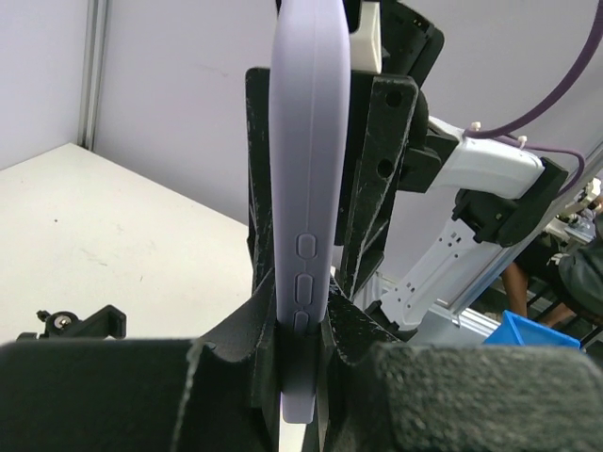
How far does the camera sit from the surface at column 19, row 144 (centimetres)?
About 72.7 cm

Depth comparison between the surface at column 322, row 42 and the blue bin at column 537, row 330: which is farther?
The blue bin at column 537, row 330

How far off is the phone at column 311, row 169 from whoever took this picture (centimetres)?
About 6.5 cm

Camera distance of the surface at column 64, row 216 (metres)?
About 0.685 m

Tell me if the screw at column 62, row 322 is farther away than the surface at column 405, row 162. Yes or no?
Yes

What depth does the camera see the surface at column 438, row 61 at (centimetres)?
About 68.2 cm

